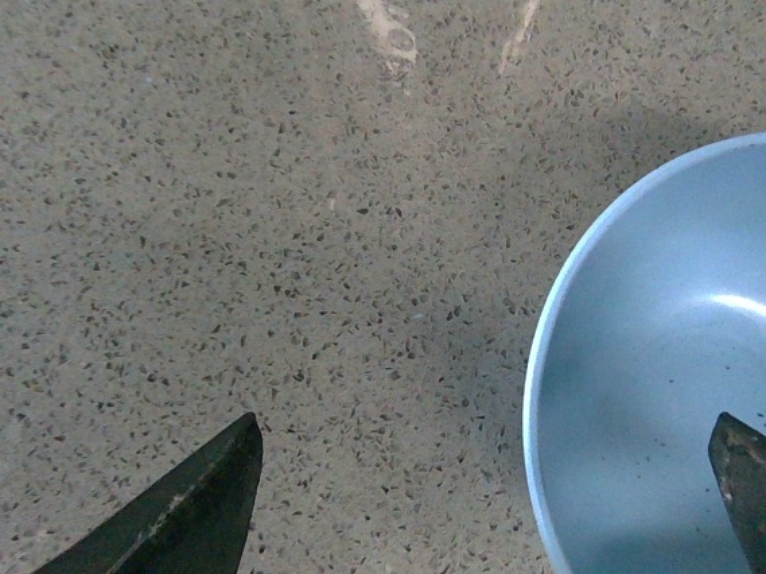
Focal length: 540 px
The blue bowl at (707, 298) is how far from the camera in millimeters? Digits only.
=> 165
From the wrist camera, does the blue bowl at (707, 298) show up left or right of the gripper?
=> right
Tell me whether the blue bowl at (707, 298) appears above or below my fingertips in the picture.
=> above
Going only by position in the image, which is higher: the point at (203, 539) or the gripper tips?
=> the gripper tips
